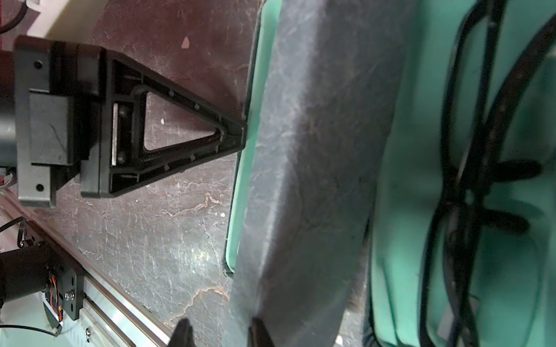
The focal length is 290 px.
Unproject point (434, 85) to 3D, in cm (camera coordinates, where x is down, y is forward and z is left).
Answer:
(-3.6, 14.6, -6.7)

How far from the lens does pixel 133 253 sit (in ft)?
0.910

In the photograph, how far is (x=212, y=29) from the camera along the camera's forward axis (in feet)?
0.681

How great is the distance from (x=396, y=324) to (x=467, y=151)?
84mm

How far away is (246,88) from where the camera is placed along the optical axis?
19.6 centimetres

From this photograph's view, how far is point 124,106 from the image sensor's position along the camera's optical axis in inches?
5.01

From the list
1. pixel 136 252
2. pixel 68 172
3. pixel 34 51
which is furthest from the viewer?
pixel 136 252

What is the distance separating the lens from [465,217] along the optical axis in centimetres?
13.4

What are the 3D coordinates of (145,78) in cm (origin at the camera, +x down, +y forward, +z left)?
(-4.3, 13.0, 6.3)

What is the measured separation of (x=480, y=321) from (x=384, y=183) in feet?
0.210

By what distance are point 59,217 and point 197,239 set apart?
279mm

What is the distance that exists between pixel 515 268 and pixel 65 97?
0.621ft

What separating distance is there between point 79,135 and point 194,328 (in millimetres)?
186

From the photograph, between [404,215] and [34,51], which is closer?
[34,51]

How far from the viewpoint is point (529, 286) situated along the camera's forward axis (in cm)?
13.6

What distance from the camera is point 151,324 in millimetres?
271

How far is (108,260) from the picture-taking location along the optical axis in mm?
304

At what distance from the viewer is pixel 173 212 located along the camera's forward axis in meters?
0.242

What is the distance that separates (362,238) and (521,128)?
0.244 feet

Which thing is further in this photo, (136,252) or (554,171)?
(136,252)

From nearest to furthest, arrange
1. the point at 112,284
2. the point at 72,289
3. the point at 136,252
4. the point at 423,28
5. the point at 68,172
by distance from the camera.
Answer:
the point at 68,172, the point at 423,28, the point at 136,252, the point at 112,284, the point at 72,289

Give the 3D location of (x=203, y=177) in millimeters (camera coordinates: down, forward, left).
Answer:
(3, 221, 58)

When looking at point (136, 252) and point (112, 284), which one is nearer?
point (136, 252)
